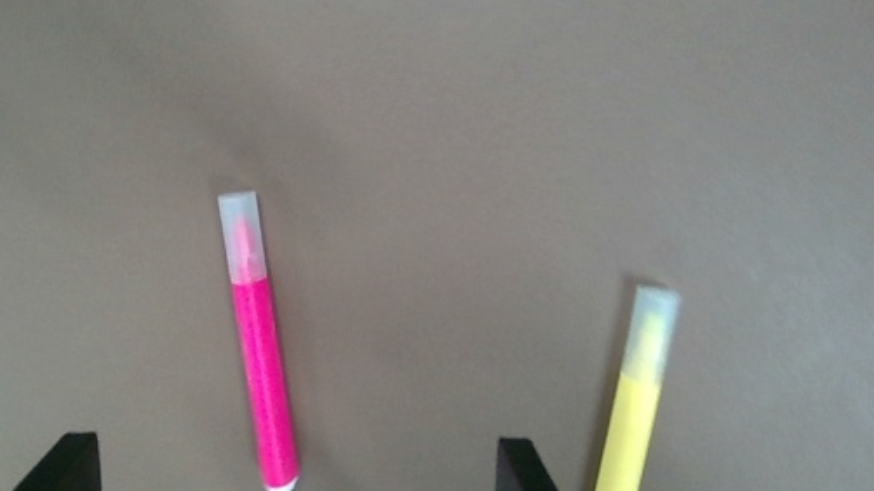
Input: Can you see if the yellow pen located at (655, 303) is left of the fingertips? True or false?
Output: false
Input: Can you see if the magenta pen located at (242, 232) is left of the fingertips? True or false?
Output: true
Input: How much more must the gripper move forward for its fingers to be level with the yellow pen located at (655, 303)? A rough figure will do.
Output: around 10 cm
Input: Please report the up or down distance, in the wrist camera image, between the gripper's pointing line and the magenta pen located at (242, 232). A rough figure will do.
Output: up 4 cm
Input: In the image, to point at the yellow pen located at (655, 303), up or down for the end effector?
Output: up
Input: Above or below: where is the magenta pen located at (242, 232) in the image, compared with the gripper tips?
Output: above
